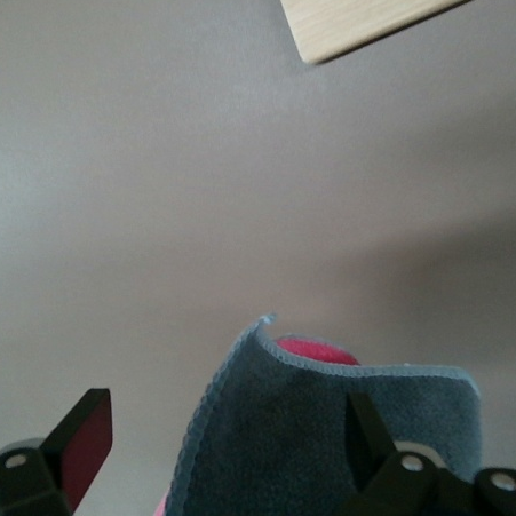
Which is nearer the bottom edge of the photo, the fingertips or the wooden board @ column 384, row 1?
The fingertips are nearer the bottom of the photo than the wooden board @ column 384, row 1.

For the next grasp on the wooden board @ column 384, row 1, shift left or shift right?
Right, as far as I can tell.

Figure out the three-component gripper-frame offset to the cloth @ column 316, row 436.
Move the gripper 1.2 inches to the right, 0.4 inches down and 0.2 inches back.

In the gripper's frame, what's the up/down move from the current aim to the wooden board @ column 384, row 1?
Roughly 7.3 inches up.

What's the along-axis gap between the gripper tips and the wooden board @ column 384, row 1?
About 4.2 inches, forward only.

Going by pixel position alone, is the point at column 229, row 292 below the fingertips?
No.

